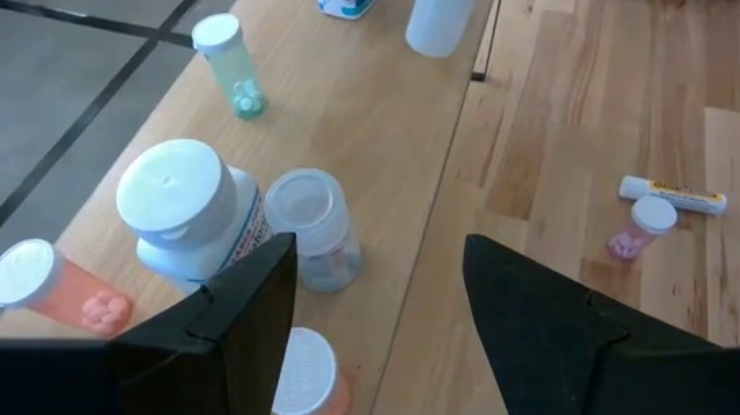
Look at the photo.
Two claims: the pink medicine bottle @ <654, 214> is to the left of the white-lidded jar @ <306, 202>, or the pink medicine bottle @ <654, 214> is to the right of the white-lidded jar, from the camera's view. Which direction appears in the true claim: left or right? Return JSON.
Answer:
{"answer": "right"}
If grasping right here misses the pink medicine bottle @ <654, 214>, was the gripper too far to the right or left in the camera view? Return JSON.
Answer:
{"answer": "left"}
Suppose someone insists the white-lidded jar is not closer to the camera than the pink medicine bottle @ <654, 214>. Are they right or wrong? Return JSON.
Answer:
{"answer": "wrong"}
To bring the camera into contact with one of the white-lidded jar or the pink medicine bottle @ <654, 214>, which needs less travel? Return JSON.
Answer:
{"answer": "the white-lidded jar"}
